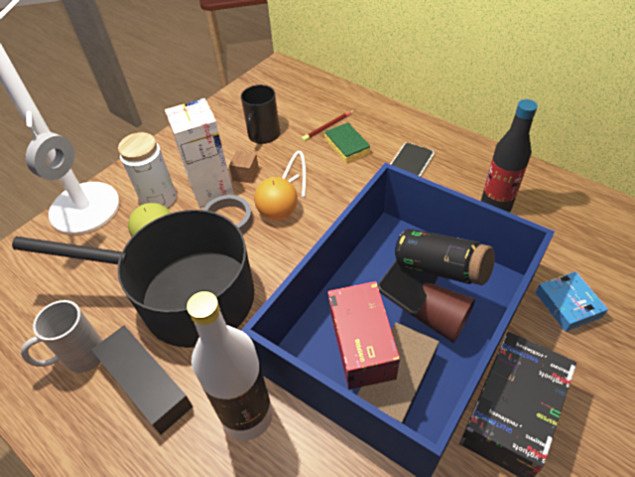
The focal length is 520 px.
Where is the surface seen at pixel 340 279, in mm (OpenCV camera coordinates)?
(41, 72, 903)

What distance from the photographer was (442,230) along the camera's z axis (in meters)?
0.934

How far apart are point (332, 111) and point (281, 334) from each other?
1.968ft

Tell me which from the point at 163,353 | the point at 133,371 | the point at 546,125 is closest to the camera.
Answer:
the point at 133,371

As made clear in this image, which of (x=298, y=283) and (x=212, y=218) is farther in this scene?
(x=212, y=218)

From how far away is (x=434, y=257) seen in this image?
75.2cm

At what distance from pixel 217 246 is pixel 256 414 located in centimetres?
34.4

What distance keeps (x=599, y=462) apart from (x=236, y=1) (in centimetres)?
222.8

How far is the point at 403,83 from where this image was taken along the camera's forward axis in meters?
1.180

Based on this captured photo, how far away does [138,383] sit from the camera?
756 mm

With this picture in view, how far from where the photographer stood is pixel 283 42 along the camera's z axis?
1.347 m

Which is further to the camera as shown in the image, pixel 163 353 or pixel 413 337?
pixel 163 353

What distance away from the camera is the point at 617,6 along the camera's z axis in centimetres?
80.7

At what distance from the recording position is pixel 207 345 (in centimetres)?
56.7

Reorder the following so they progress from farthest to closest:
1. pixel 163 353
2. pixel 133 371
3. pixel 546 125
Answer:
pixel 546 125 > pixel 163 353 > pixel 133 371

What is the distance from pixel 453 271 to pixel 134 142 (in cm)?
60.7

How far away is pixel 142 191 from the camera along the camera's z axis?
3.228 feet

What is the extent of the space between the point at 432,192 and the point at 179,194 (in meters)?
0.510

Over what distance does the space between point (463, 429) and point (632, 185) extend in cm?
59.2

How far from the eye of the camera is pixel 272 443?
73.4 cm

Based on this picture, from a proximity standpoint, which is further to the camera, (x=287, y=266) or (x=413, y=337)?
(x=287, y=266)

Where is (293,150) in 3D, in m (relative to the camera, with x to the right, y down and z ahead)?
(-0.053, -0.191, 1.129)

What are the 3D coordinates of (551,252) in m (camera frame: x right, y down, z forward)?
(0.415, 0.026, 0.921)
